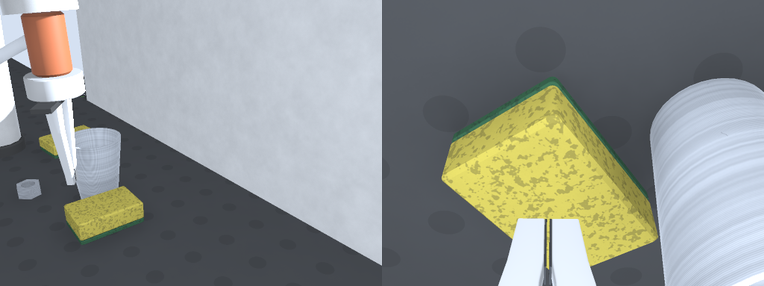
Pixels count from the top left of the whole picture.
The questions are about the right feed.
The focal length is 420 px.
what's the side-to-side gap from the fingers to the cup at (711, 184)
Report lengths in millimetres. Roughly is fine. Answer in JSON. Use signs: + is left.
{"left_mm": -51}
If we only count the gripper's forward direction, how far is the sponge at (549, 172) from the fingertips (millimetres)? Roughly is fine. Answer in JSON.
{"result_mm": 36}
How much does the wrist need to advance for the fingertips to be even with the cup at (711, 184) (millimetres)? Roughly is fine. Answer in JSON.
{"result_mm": 6}
